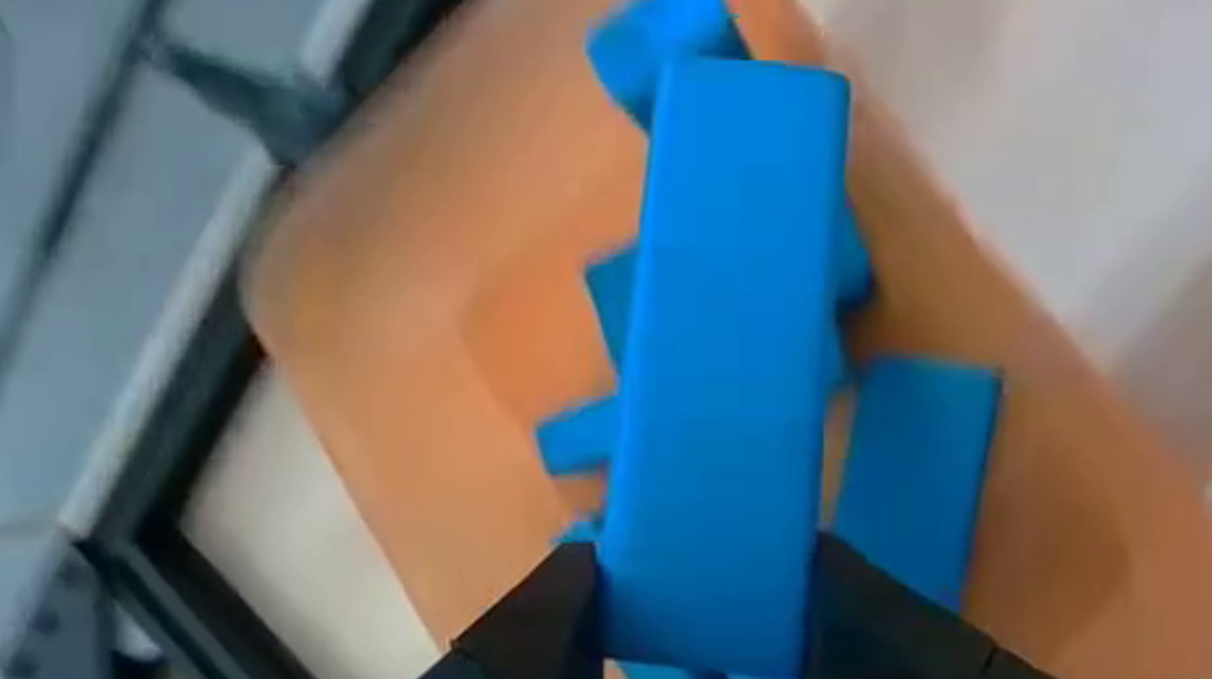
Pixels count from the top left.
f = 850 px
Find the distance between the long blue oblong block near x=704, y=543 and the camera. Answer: roughly 9.5 centimetres
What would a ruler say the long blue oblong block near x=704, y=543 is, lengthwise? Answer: roughly 7.4 centimetres
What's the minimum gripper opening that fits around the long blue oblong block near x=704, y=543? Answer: roughly 2.3 centimetres
